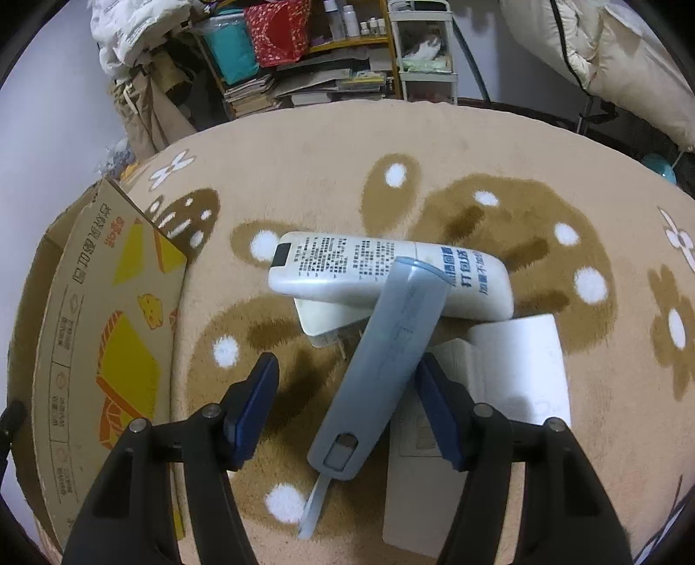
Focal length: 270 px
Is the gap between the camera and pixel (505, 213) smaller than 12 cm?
no
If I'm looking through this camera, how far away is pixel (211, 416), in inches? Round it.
3
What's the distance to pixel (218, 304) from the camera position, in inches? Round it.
7
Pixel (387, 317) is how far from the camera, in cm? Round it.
10
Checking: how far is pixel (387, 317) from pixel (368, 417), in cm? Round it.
4
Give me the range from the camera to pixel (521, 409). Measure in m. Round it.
0.09
